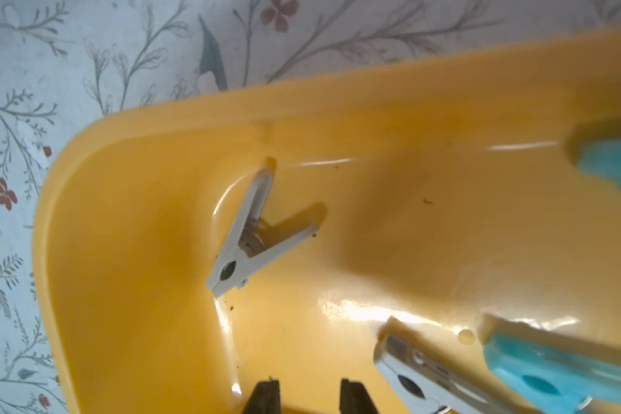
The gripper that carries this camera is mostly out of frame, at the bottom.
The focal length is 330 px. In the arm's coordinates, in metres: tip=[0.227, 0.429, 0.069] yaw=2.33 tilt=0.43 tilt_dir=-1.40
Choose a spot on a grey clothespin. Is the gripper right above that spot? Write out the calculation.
Grey clothespin: at (249, 234)
Spot straight below the gripper: (349, 322)
Error right in the image ≈ -0.041 m
Error up in the image ≈ 0.034 m
Image right, in the arm's axes = (cos(yaw), sin(yaw)) = (cos(2.33), sin(2.33)) = (-0.688, 0.725)
Image up, in the arm's axes = (-sin(yaw), cos(yaw)) = (-0.725, -0.688)
Move = error right × image right + error up × image up = -0.041 × (-0.688, 0.725) + 0.034 × (-0.725, -0.688) = (0.004, -0.053) m
Target = tip + move = (0.227, 0.429) + (0.004, -0.053) = (0.231, 0.376) m
Distance to move = √(0.004² + (-0.053)²) = 0.053 m
Lined up (within 0.02 m)? 0.053 ≥ 0.02, so no
